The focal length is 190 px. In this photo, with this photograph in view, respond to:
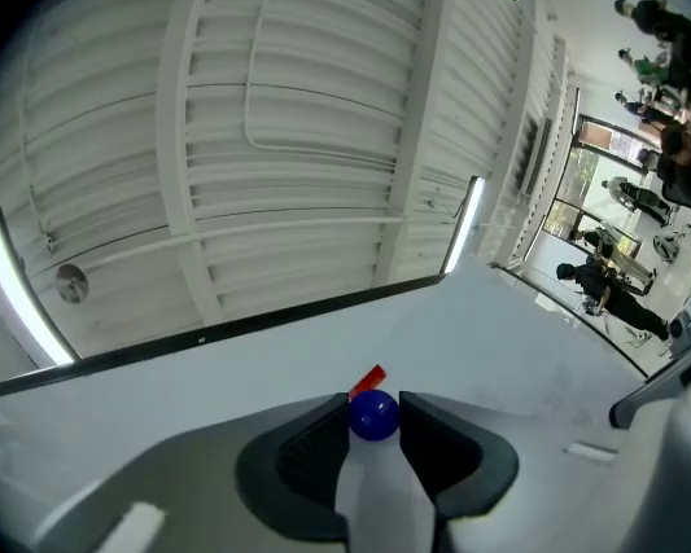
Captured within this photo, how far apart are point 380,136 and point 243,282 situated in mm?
1480

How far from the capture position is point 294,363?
135 millimetres

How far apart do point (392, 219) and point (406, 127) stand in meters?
0.762

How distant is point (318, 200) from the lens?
1.356 m

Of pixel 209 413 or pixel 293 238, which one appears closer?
pixel 209 413

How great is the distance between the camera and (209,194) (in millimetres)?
1015

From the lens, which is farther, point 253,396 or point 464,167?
point 464,167

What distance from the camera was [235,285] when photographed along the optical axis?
4.522 feet

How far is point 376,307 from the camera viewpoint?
200 millimetres

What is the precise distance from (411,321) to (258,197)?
4.179 feet

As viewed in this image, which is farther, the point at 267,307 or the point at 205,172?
the point at 267,307

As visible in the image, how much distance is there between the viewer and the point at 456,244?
172.6cm

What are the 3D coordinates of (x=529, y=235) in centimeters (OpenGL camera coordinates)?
(492.9, 127.5, -395.4)

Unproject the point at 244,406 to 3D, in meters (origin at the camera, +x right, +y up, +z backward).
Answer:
(-0.066, -0.078, -0.102)

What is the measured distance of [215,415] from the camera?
0.093 m

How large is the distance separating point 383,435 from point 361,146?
61.96 inches

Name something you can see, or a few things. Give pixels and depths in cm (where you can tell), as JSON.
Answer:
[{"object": "blue magnet", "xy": [375, 416], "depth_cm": 8.3}, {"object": "red magnet", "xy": [366, 380]}]

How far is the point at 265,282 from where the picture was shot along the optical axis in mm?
1496
